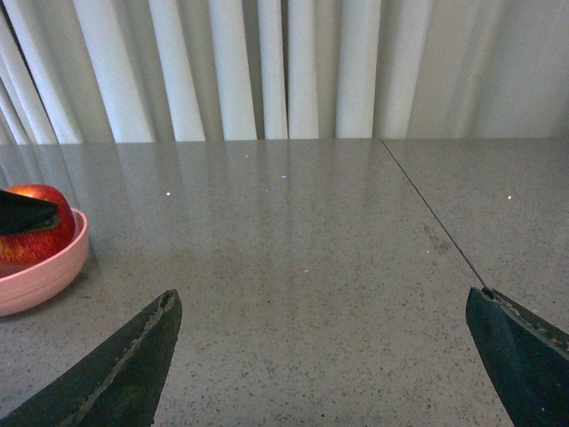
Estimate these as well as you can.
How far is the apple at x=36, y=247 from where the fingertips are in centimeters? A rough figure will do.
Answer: 31 cm
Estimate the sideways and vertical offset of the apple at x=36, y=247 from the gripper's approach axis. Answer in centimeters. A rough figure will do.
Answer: left 23 cm; down 11 cm
